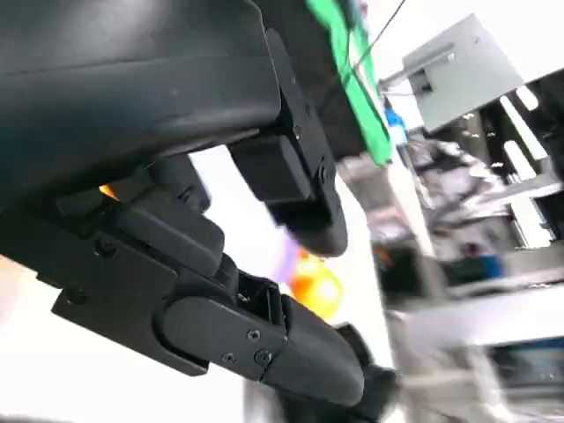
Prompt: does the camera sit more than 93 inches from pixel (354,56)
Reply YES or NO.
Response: NO

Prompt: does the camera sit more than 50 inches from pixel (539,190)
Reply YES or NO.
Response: YES

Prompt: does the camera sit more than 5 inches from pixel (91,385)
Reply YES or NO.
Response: YES

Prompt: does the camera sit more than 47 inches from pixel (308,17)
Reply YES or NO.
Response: NO

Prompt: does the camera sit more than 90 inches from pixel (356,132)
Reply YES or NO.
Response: NO

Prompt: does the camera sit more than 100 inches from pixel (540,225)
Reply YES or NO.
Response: YES

